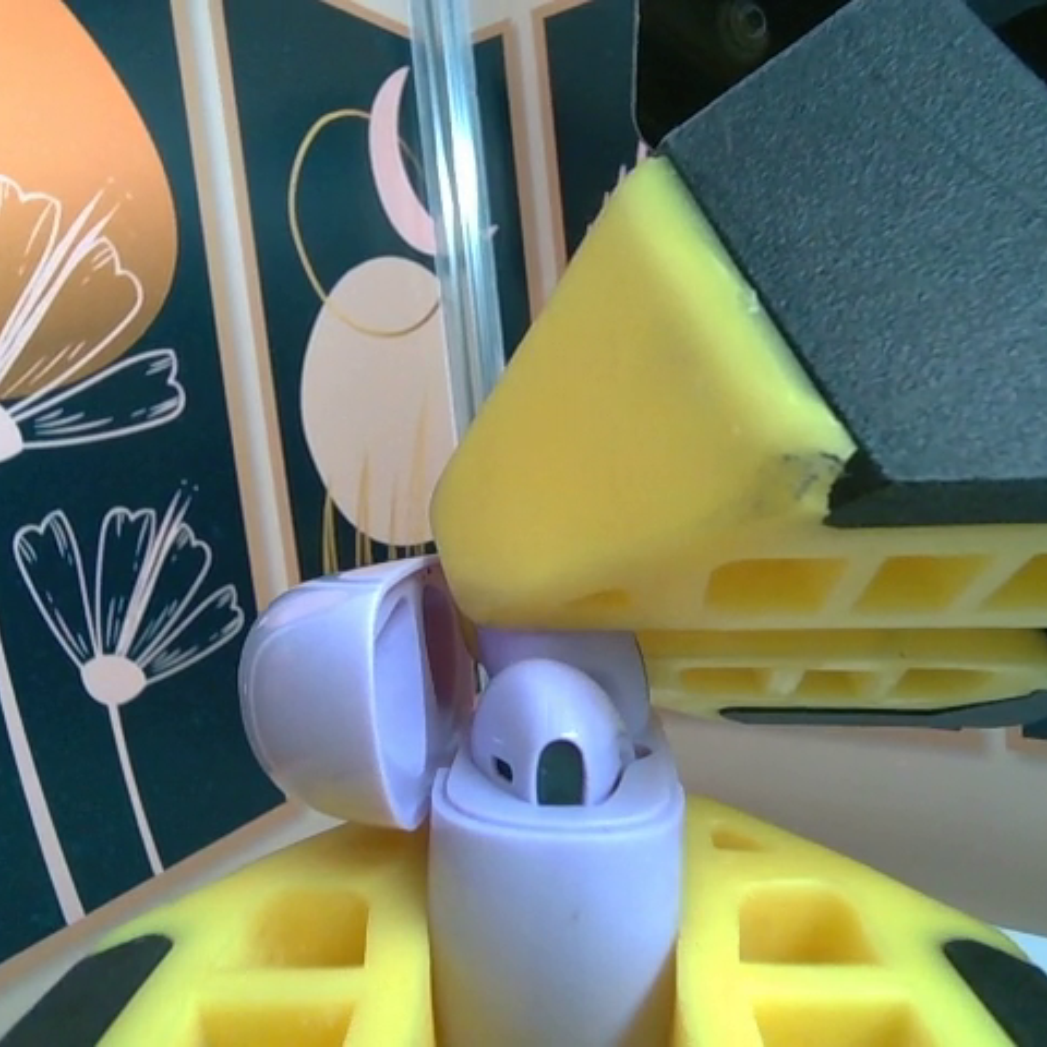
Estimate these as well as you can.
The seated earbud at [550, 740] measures 0.013 m across.
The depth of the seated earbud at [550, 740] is 0.067 m.
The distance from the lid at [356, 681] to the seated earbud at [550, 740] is 0.016 m.
